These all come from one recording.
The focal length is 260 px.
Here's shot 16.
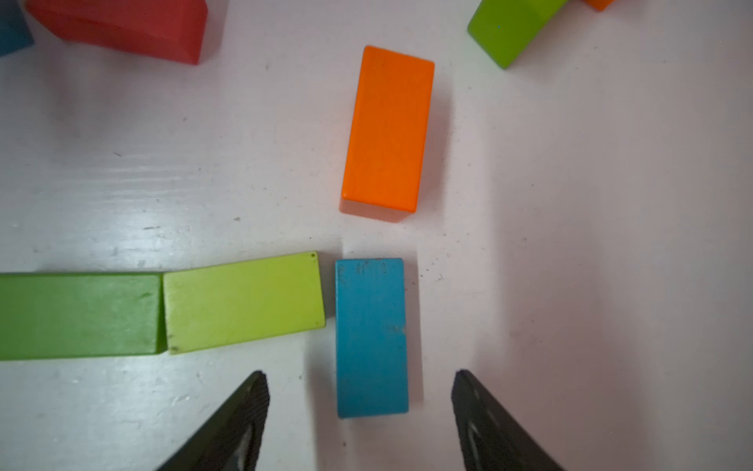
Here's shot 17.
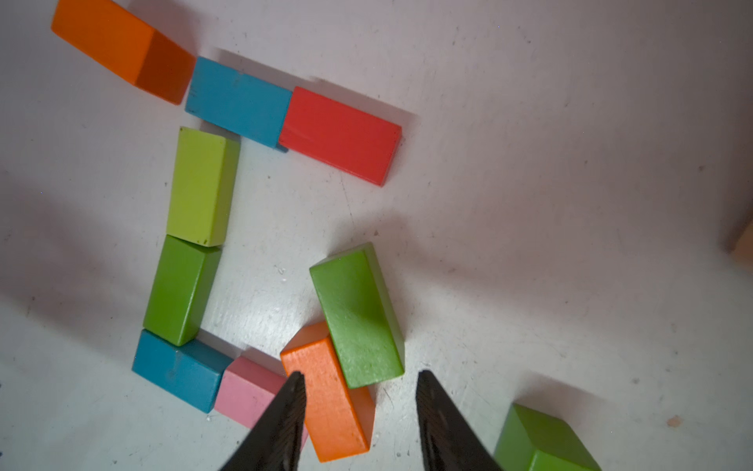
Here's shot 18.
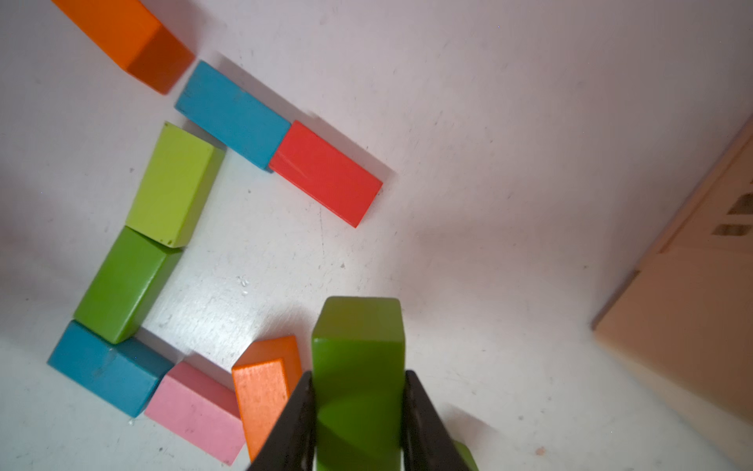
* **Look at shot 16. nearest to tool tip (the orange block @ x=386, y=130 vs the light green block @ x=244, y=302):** the light green block
